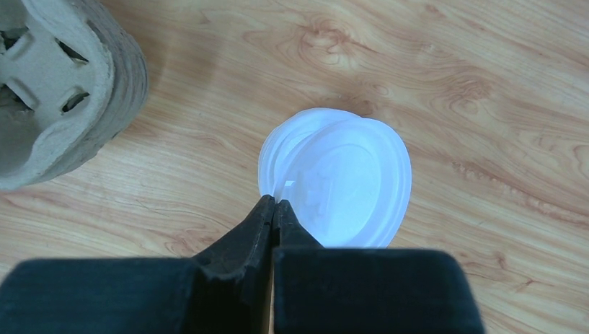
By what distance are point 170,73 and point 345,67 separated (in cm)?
12.8

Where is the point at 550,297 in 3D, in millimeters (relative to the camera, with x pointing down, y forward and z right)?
(123, 297, 242)

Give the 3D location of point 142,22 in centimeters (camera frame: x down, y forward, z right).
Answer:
(-10.1, 21.1, -10.6)

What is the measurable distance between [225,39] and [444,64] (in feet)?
0.54

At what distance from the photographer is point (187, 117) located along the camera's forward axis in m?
0.23

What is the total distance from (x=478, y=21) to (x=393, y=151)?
0.13 meters

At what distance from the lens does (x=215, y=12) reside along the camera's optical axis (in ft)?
0.70

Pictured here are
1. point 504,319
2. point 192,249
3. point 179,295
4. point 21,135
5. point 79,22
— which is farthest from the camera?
point 504,319

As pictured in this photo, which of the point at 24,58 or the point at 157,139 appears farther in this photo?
the point at 157,139

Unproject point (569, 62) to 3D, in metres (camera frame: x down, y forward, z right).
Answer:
(-0.082, 0.244, 0.215)

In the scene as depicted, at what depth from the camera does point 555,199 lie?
27.2cm

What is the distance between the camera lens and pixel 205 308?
4.3cm

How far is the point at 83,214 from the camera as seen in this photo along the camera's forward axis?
0.784 feet

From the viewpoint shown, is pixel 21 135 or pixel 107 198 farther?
pixel 107 198

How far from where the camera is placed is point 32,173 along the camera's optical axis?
0.480 feet

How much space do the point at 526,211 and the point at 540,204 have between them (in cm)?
1.3

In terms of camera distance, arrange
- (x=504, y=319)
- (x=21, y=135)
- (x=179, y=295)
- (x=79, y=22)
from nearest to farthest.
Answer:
(x=179, y=295), (x=79, y=22), (x=21, y=135), (x=504, y=319)

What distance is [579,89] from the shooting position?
0.25 m

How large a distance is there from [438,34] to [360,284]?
24.8 cm

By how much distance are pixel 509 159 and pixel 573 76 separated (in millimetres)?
78

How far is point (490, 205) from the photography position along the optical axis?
0.27 meters

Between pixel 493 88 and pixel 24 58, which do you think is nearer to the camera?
pixel 24 58

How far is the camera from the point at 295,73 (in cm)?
22.8
